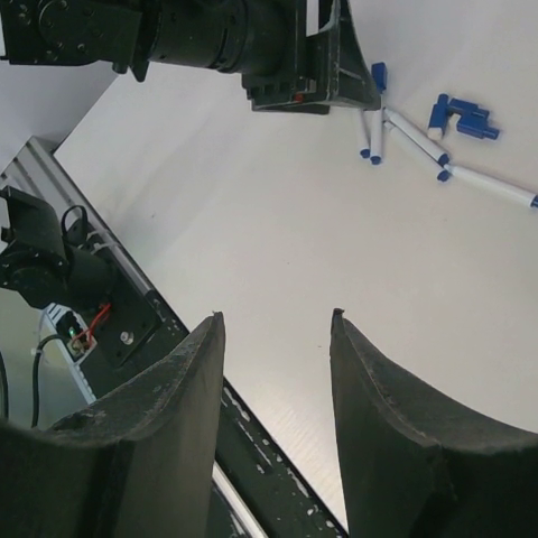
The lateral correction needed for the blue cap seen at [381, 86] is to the right.
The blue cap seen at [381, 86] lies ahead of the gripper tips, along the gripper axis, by thirteen inches.
